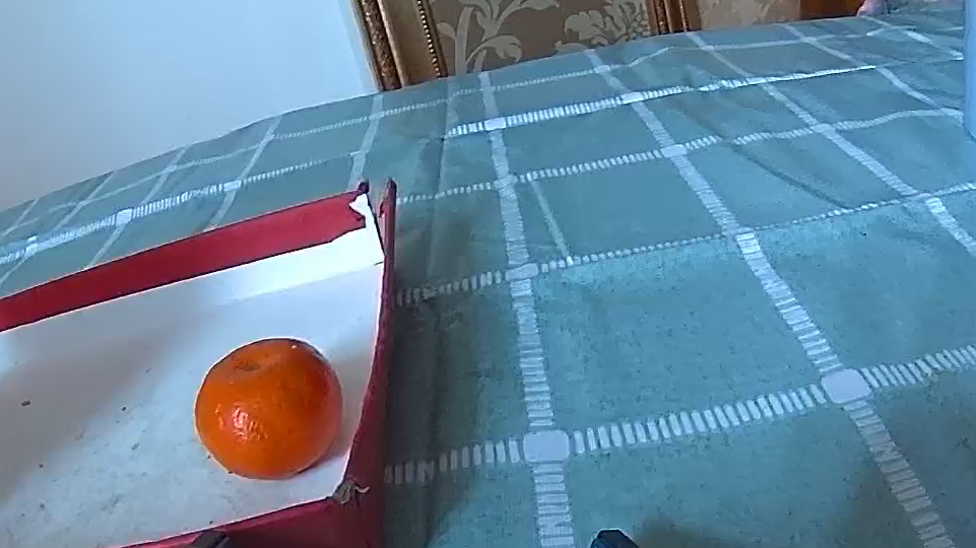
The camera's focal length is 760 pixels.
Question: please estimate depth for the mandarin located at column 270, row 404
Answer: Somewhere near 21.0 centimetres.

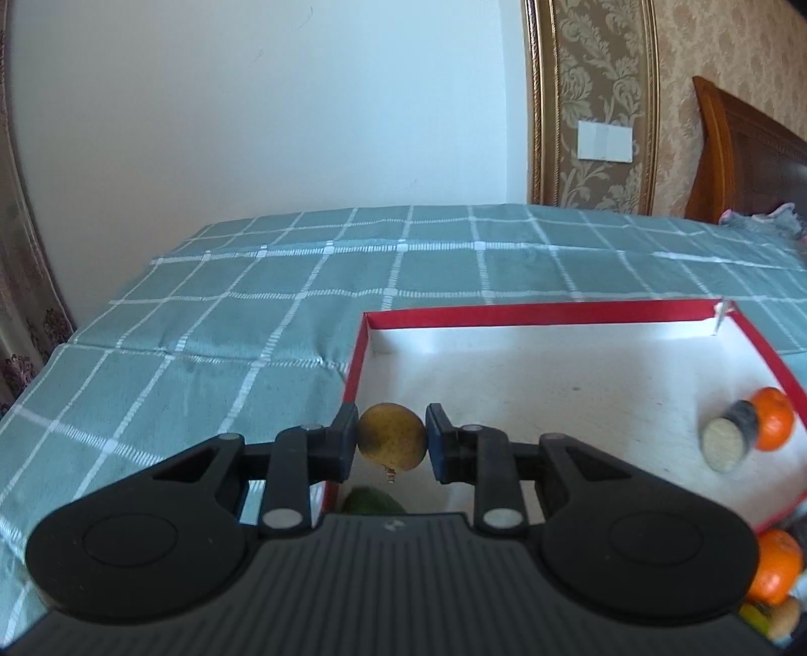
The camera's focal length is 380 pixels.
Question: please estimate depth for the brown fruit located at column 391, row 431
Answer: Somewhere near 13.3 centimetres.

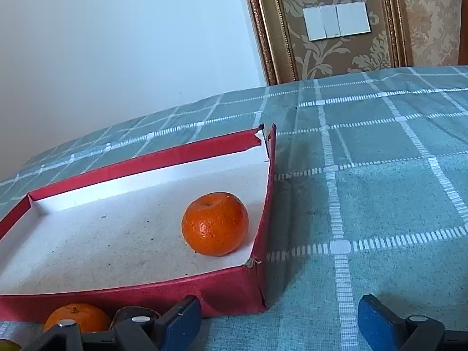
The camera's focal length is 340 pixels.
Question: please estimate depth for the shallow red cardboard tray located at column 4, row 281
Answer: Somewhere near 24.8 centimetres.

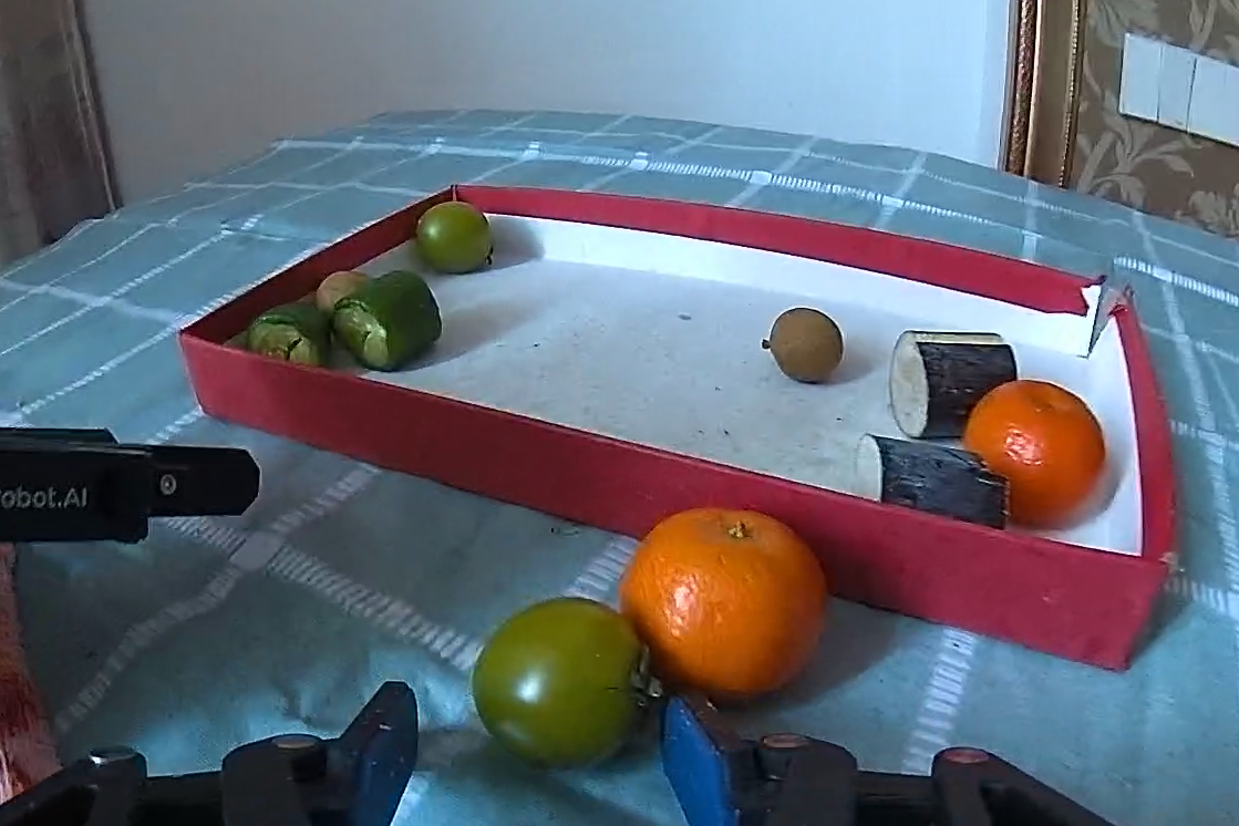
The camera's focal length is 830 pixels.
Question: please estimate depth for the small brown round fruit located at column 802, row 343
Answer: Somewhere near 26.8 centimetres.

